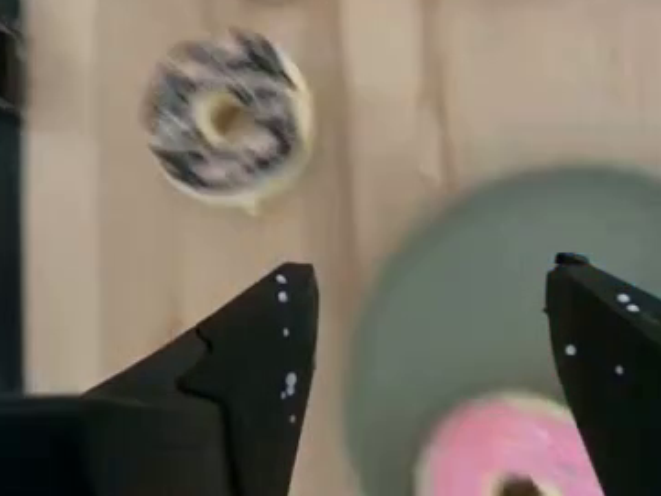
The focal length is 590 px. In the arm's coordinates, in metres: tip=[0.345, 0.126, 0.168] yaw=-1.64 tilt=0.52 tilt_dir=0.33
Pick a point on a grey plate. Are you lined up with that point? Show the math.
Grey plate: at (519, 273)
Where the gripper would land: (478, 255)
Error right in the image ≈ 0.018 m
Error up in the image ≈ -0.008 m
Image right, in the arm's axes = (cos(yaw), sin(yaw)) = (cos(-1.64), sin(-1.64)) = (-0.069, -0.998)
Image up, in the arm's axes = (-sin(yaw), cos(yaw)) = (0.998, -0.069)
Move = error right × image right + error up × image up = 0.018 × (-0.069, -0.998) + (-0.008) × (0.998, -0.069) = (-0.009, -0.017) m
New position = tip + move = (0.345, 0.126) + (-0.009, -0.017) = (0.336, 0.109) m
Distance to move = √((-0.009)² + (-0.017)²) = 0.019 m
Lined up (within 0.02 m)? 0.019 < 0.02, so yes
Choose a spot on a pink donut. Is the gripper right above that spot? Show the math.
Pink donut: at (497, 469)
Where the gripper would land: (478, 255)
Error right in the image ≈ 0.007 m
Error up in the image ≈ -0.084 m
Image right, in the arm's axes = (cos(yaw), sin(yaw)) = (cos(-1.64), sin(-1.64)) = (-0.069, -0.998)
Image up, in the arm's axes = (-sin(yaw), cos(yaw)) = (0.998, -0.069)
Move = error right × image right + error up × image up = 0.007 × (-0.069, -0.998) + (-0.084) × (0.998, -0.069) = (-0.084, -0.001) m
New position = tip + move = (0.345, 0.126) + (-0.084, -0.001) = (0.261, 0.125) m
Distance to move = √((-0.084)² + (-0.001)²) = 0.084 m
Lined up (within 0.02 m)? 0.084 ≥ 0.02, so no
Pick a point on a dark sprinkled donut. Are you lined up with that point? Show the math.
Dark sprinkled donut: at (224, 118)
Where the gripper would land: (478, 255)
Error right in the image ≈ -0.113 m
Error up in the image ≈ 0.062 m
Image right, in the arm's axes = (cos(yaw), sin(yaw)) = (cos(-1.64), sin(-1.64)) = (-0.069, -0.998)
Image up, in the arm's axes = (-sin(yaw), cos(yaw)) = (0.998, -0.069)
Move = error right × image right + error up × image up = -0.113 × (-0.069, -0.998) + 0.062 × (0.998, -0.069) = (0.070, 0.108) m
New position = tip + move = (0.345, 0.126) + (0.070, 0.108) = (0.415, 0.234) m
Distance to move = √(0.070² + 0.108²) = 0.129 m
Lined up (within 0.02 m)? 0.129 ≥ 0.02, so no
